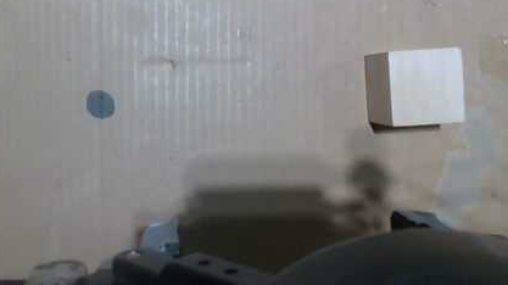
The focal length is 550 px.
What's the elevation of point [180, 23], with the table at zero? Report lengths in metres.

0.000

